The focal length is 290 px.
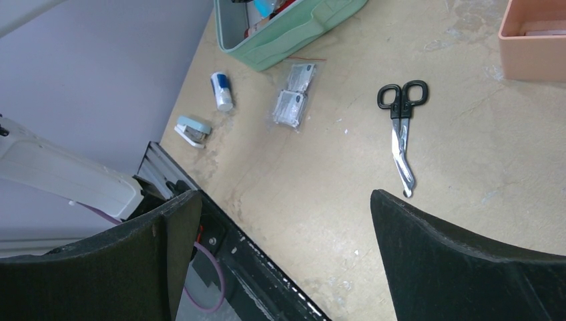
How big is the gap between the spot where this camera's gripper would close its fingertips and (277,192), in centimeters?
32.8

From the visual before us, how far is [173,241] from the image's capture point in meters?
0.114

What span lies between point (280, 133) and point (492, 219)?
0.316 m

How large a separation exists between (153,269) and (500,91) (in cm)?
36.0

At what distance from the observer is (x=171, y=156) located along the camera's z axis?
2.293ft

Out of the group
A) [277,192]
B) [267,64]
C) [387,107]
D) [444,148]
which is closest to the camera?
[444,148]

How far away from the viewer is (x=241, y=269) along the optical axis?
1.616ft

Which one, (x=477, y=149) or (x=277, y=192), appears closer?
(x=477, y=149)

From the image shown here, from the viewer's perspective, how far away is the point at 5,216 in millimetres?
620

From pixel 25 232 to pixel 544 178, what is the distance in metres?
0.945

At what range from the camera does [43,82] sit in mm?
563

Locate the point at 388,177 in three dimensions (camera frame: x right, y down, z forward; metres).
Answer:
(0.127, 0.015, 0.366)

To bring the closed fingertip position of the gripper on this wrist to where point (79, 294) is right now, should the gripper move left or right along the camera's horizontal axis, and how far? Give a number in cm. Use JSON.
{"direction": "left", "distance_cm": 4.4}

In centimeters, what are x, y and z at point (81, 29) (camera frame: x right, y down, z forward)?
(-40.8, -26.9, 56.6)

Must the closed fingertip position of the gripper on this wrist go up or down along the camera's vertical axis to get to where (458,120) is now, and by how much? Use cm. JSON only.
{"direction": "up", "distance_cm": 6.6}

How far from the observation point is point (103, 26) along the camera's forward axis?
588mm

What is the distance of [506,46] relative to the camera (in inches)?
9.64

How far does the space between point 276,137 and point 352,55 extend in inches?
6.91

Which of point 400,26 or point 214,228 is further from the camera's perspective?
point 214,228

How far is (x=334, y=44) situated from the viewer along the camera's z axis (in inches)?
17.70

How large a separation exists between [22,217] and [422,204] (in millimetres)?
815

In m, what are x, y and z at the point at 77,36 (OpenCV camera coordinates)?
(-0.417, -0.255, 0.566)

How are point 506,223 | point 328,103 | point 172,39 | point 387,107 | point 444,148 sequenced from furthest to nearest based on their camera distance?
point 172,39 → point 328,103 → point 387,107 → point 444,148 → point 506,223

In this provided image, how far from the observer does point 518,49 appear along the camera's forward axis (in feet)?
0.798

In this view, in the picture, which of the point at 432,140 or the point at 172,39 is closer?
the point at 432,140

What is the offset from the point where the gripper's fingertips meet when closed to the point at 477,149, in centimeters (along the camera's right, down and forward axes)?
(20.6, -3.2, 16.1)

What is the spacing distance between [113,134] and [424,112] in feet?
2.235
